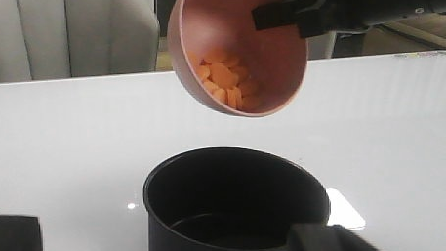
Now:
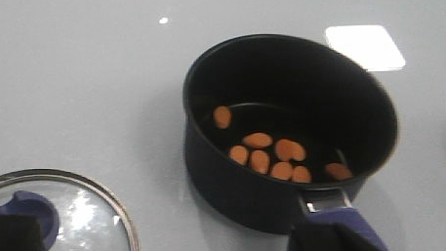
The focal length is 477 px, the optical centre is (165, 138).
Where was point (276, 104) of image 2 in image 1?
[228, 211]
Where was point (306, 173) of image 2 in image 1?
out of view
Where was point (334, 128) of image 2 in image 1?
[281, 224]
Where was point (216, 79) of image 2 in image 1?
[171, 190]
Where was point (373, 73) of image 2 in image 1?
hidden
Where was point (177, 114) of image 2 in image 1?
[139, 229]
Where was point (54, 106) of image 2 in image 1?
hidden
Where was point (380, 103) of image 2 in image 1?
[311, 188]
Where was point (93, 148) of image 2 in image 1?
out of view
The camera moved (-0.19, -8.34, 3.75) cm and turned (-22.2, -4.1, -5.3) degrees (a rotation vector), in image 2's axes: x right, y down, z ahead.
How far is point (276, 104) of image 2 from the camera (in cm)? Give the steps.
Match in image 1: (228, 211)
Lens distortion: small
Corrected for the turn = (228, 211) rotated by (22.2, 4.1, 5.3) degrees = (266, 31)
Shift in y = 31 - 104 = -73 px
Pixels from centre = 31 - 138 = -107 px
Depth = (focal length · move down - pixels from centre · move ahead) / shift = (477 · (-8.34) - (-107) · 3.75) / (-73) = (-3978.18 - (-401.25)) / (-73) = -3576.93 / (-73) = 49.0 cm
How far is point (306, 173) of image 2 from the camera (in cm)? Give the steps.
Match in image 1: out of view, so can't triangulate
Estimated depth ≈ 44.3 cm
